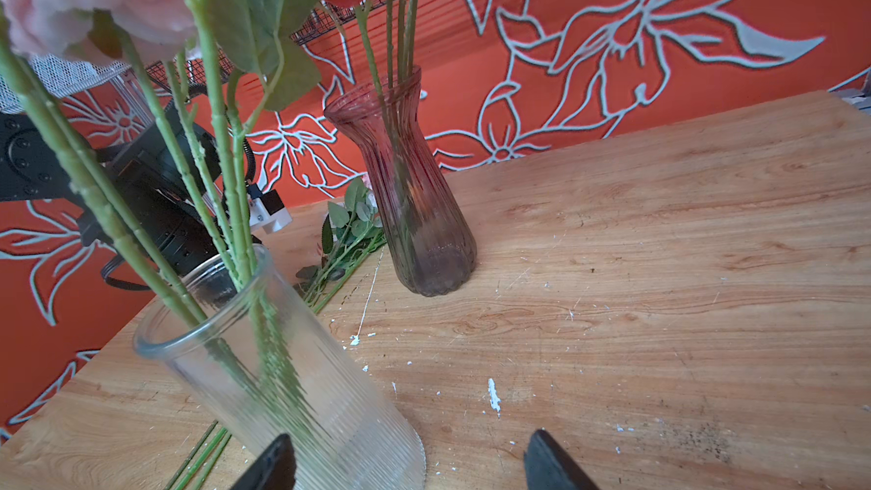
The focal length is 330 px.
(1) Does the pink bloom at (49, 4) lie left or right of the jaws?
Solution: left
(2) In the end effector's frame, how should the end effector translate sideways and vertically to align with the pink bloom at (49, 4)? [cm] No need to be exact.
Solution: 11 left, 11 up
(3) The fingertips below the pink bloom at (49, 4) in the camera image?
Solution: yes
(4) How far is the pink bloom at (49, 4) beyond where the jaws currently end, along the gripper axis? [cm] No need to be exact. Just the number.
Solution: 6
